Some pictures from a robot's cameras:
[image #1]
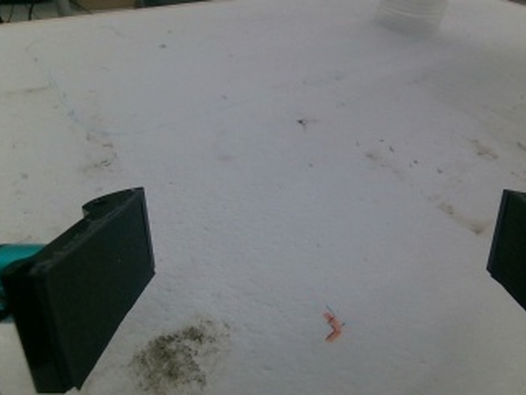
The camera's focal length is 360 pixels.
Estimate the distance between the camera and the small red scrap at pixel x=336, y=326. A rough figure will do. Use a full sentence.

Relative to the camera, the small red scrap at pixel x=336, y=326 sits at a depth of 13 cm.

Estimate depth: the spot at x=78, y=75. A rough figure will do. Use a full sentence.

The photo places the spot at x=78, y=75 at a depth of 26 cm.

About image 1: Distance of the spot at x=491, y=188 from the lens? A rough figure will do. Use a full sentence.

The distance between the camera and the spot at x=491, y=188 comes out to 19 cm.

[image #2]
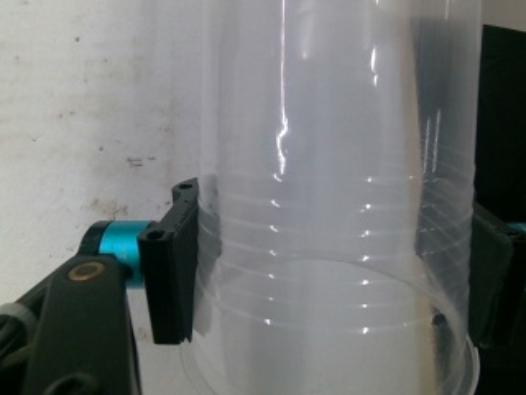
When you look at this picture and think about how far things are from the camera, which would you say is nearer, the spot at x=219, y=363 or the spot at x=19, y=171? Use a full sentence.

Depth-wise, of the spot at x=219, y=363 and the spot at x=19, y=171, the nearer is the spot at x=219, y=363.

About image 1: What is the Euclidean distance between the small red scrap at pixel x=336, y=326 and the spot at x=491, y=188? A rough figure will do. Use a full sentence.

Measured point to point, the small red scrap at pixel x=336, y=326 and the spot at x=491, y=188 are 13 cm apart.

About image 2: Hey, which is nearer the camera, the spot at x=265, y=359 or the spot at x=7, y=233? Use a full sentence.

For the spot at x=265, y=359 versus the spot at x=7, y=233, closer to the camera is the spot at x=265, y=359.

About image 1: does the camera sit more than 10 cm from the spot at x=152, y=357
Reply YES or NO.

YES

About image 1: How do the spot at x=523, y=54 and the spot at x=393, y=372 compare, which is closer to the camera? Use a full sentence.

In the comparison between the spot at x=523, y=54 and the spot at x=393, y=372, the closer to the camera is the spot at x=393, y=372.

